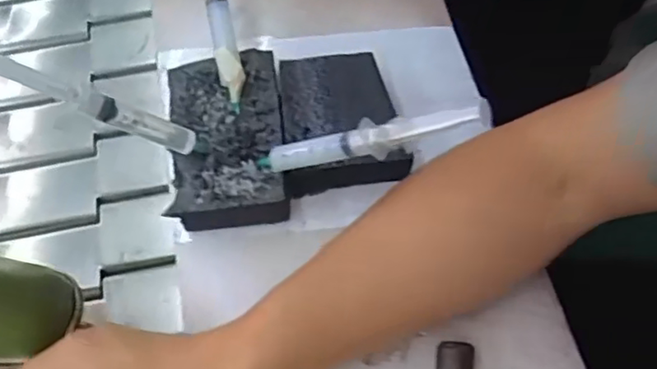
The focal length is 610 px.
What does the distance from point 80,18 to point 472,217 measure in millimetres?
440

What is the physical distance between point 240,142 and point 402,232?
0.470ft

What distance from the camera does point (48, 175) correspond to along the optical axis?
0.52m

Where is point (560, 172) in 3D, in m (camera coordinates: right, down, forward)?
(0.139, -0.007, 0.366)

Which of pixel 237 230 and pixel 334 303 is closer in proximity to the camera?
pixel 334 303

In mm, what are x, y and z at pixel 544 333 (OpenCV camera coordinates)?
(142, 97, 402)

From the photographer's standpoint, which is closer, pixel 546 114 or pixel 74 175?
pixel 546 114

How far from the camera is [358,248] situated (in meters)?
0.35

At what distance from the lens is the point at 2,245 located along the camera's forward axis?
0.49 metres

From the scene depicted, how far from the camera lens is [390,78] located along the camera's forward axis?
0.49m

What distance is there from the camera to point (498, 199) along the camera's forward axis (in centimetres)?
36.9

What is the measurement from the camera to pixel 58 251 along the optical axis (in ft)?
1.60

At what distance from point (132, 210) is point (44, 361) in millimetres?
195

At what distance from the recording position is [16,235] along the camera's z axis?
1.634 feet

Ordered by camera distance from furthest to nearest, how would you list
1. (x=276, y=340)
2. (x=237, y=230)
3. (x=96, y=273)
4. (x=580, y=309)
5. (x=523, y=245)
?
(x=580, y=309) > (x=96, y=273) > (x=237, y=230) > (x=523, y=245) > (x=276, y=340)

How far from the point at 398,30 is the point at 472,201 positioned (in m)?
0.21

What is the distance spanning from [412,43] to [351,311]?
0.25 m

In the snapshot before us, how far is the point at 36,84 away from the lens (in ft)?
1.15

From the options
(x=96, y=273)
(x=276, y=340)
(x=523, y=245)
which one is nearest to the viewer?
(x=276, y=340)

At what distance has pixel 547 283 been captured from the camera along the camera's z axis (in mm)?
413

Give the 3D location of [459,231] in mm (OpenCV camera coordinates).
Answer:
(79, 28, 371)

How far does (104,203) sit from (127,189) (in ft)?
0.07

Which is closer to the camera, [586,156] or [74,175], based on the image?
[586,156]
